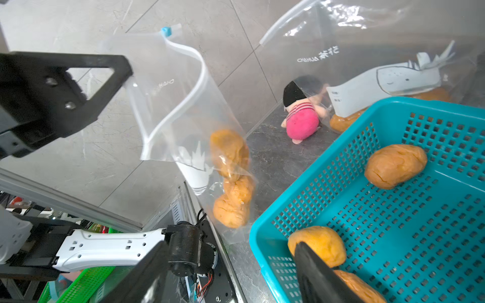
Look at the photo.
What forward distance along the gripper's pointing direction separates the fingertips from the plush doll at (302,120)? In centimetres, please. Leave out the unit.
36.4
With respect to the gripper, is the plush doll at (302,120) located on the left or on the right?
right
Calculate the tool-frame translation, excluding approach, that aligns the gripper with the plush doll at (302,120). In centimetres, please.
17.3 right, 4.0 down
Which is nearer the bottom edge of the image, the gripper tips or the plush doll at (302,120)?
the gripper tips
